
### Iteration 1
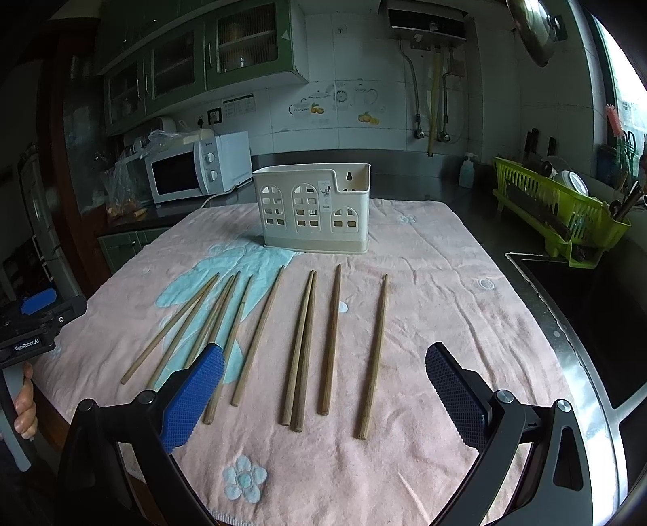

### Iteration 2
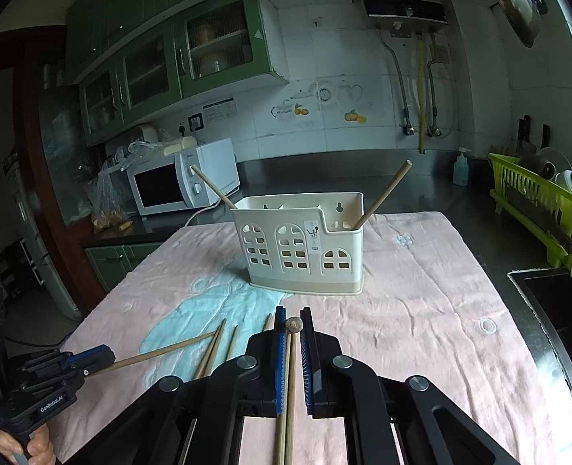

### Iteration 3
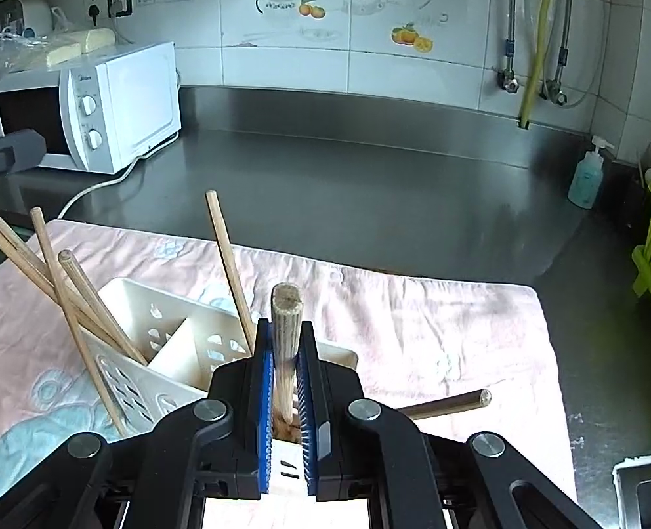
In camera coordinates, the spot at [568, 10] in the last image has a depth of 67.0 centimetres.
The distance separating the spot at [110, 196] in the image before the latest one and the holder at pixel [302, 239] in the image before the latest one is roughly 120.1 centimetres.

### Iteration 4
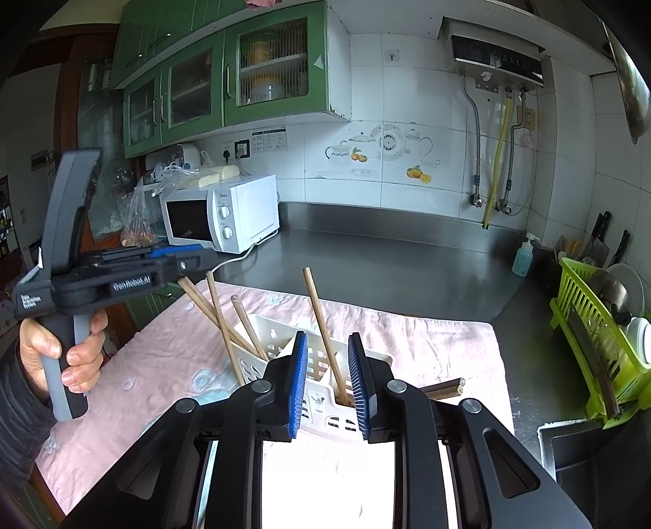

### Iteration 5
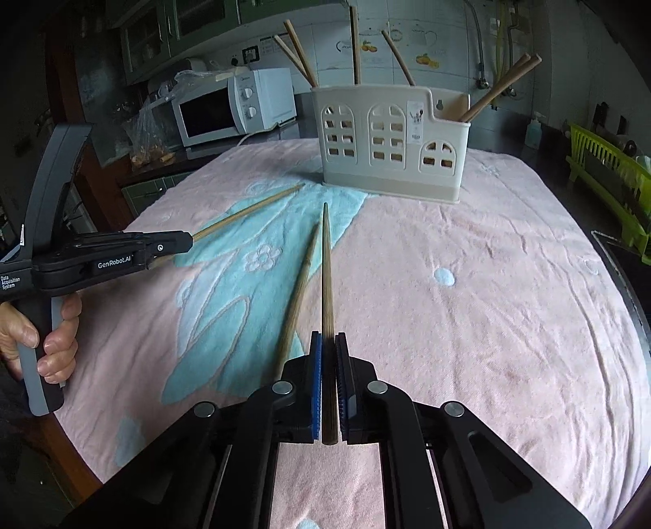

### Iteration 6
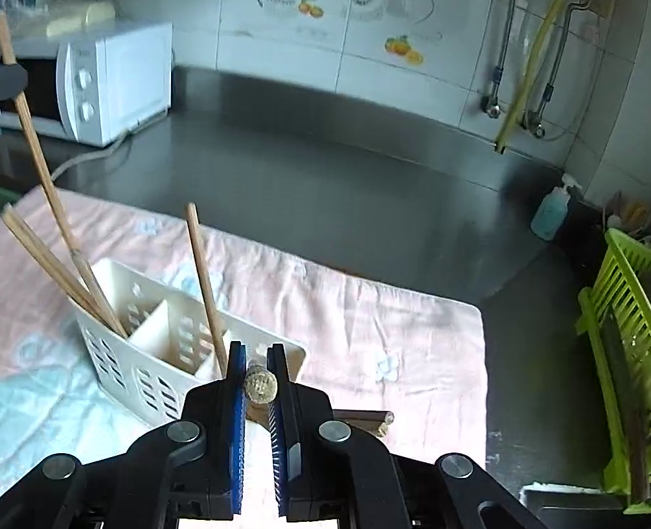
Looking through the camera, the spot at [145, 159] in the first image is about 84.5 centimetres away.
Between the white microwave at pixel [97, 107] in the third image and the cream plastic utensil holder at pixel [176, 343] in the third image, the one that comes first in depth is the cream plastic utensil holder.
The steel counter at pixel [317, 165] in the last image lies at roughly 86.8 centimetres from the camera.
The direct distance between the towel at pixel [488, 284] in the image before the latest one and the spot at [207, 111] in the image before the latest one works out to 103.7 centimetres.
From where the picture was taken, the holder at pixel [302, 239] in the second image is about 34.5 centimetres away.
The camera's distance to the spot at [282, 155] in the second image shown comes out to 116.3 centimetres.
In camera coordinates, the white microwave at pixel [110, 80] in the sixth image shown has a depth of 67.8 centimetres.
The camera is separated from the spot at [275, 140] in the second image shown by 113.8 centimetres.
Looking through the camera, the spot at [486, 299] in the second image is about 28.2 centimetres away.
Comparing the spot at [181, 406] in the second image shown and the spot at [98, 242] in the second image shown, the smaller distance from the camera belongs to the spot at [181, 406] in the second image shown.
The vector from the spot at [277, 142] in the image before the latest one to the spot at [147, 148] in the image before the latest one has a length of 80.5 centimetres.
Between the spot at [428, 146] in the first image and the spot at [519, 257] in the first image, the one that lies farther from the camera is the spot at [428, 146] in the first image.
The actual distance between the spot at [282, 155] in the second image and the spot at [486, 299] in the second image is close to 105.1 centimetres.
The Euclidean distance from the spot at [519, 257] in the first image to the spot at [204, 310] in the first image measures 60.4 centimetres.
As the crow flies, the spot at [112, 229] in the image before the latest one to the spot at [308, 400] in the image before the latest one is 138.6 centimetres.
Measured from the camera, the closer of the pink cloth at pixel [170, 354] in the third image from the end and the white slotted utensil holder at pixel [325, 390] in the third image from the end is the white slotted utensil holder.
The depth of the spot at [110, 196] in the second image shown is 106.1 centimetres.
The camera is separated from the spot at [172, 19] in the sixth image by 87.3 centimetres.
